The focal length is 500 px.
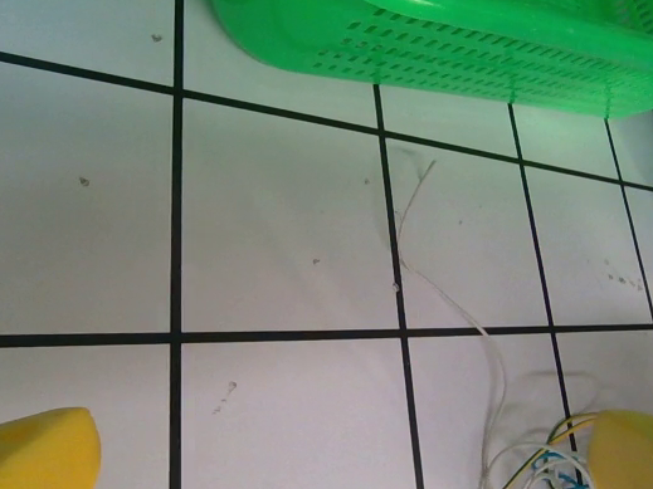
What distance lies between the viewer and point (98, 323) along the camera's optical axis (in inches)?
6.61

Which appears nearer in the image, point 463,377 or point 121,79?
point 121,79

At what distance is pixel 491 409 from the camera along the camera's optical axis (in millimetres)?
234

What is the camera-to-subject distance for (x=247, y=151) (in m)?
0.21

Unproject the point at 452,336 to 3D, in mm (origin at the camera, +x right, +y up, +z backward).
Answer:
(60, -44, -235)

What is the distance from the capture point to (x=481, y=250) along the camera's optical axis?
0.26m

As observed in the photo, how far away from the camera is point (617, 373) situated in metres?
0.28

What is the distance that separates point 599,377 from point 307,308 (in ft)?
0.60

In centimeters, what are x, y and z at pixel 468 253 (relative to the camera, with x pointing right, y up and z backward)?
(7.3, -0.5, -25.5)

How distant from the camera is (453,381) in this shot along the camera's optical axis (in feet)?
0.75

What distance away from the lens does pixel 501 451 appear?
0.750 feet

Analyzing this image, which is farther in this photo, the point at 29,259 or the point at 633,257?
the point at 633,257

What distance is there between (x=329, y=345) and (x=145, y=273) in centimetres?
7.7

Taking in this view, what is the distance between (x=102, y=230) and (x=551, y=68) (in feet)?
0.70

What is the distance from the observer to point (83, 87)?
0.617ft

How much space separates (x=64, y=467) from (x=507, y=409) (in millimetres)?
208

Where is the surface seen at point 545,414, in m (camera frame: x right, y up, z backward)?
(0.112, -0.087, -0.249)

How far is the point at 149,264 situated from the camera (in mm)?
181

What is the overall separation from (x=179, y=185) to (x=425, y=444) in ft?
0.49

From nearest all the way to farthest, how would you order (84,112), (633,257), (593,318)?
(84,112) < (593,318) < (633,257)

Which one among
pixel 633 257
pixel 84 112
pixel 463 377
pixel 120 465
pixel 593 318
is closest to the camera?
pixel 120 465

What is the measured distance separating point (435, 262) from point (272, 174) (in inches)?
3.57

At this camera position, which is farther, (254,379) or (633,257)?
(633,257)
